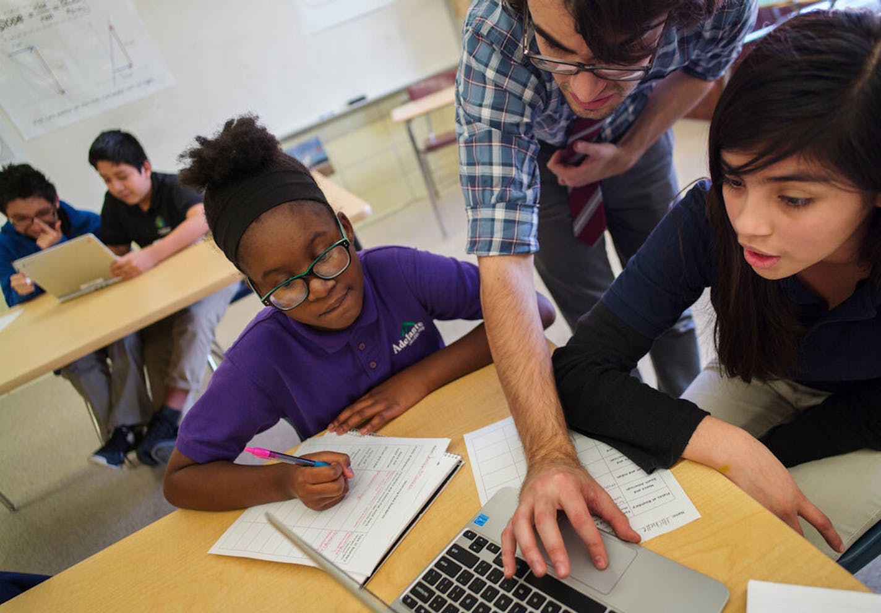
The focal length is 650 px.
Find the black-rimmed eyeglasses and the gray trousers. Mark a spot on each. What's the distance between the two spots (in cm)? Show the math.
Black-rimmed eyeglasses: pixel (586, 68), depth ~ 77.6 cm
Gray trousers: pixel (627, 236), depth ~ 130.7 cm
Offset across the image ~ 24.8 cm
Depth offset = 130.7 - 77.6 = 53.1 cm
Distance = sqrt(offset across the image**2 + depth offset**2) = sqrt(24.8**2 + 53.1**2) = 58.6 cm
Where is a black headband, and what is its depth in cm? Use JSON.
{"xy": [255, 203], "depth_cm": 85.2}
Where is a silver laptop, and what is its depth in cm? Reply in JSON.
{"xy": [70, 267], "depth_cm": 162.6}
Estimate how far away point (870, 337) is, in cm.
72.7
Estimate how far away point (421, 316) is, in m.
1.029
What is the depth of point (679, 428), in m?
0.680
